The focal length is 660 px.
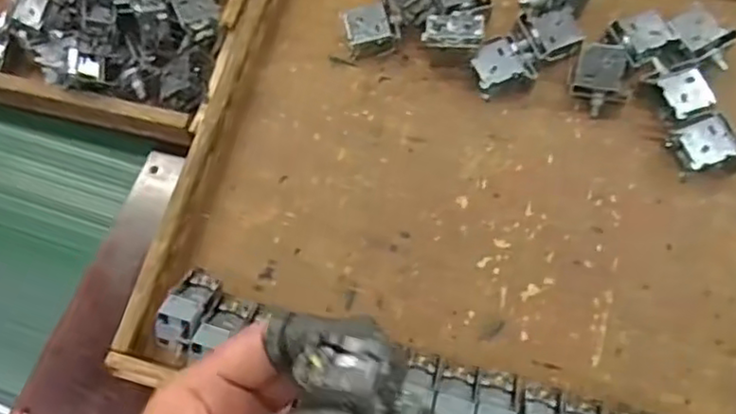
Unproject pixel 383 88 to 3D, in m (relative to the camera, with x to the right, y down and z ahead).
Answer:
(0.011, -0.088, 0.491)

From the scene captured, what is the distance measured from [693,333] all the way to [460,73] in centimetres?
23.8

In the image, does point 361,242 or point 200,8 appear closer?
point 361,242

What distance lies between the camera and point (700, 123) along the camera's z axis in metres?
0.45

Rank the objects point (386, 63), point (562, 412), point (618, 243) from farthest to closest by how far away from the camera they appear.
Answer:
point (386, 63) > point (618, 243) > point (562, 412)

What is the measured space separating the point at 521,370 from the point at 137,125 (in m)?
0.33

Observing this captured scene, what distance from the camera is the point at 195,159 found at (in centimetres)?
45.3

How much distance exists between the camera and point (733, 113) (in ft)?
1.55

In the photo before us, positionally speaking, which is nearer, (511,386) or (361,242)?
(511,386)

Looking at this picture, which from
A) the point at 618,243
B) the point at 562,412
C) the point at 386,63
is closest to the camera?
the point at 562,412

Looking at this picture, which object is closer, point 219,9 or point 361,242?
point 361,242

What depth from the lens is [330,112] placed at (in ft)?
1.60

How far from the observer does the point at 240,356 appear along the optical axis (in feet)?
0.88

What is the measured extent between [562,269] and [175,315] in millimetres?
251

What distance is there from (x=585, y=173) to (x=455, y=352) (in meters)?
0.15

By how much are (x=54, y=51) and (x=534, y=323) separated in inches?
16.26

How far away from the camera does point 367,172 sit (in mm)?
471

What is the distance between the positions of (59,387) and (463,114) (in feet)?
1.12

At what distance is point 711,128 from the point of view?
17.42 inches

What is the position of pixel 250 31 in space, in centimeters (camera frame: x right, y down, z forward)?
(-8.7, -12.9, 48.5)

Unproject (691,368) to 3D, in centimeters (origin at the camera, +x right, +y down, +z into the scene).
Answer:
(20.4, 10.2, 42.2)

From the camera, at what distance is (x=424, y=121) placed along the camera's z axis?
481 mm

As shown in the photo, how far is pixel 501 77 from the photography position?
0.47 meters
